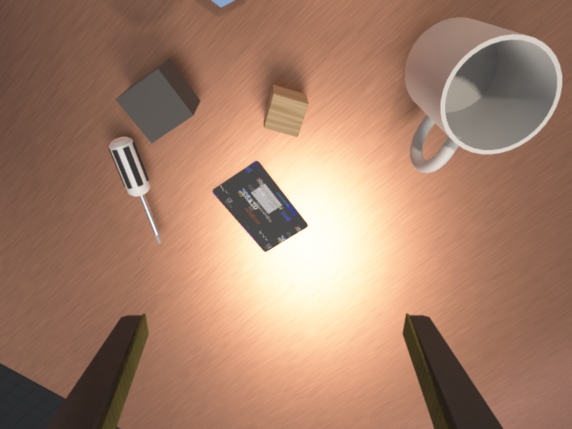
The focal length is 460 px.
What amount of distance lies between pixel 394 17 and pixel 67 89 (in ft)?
0.90

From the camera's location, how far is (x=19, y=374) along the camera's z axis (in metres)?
1.67

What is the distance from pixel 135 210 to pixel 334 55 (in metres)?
0.23

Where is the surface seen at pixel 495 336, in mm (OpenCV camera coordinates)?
(243, 141, 534)

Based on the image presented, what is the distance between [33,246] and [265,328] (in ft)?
0.83

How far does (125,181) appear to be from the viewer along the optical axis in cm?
40.3

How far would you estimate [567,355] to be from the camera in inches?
21.76

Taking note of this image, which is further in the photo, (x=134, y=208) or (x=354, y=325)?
(x=354, y=325)

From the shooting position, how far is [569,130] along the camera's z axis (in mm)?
414

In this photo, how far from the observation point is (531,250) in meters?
0.48

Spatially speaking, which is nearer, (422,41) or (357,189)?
(422,41)

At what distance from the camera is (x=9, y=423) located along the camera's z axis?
1.79 metres

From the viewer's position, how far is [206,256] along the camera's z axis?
46.8 cm

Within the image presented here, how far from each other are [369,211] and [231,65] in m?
0.19

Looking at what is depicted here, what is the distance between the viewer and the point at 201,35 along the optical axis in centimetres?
36.6

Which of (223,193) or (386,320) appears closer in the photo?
(223,193)

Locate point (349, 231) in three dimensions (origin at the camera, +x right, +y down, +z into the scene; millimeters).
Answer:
(64, 17, 459)
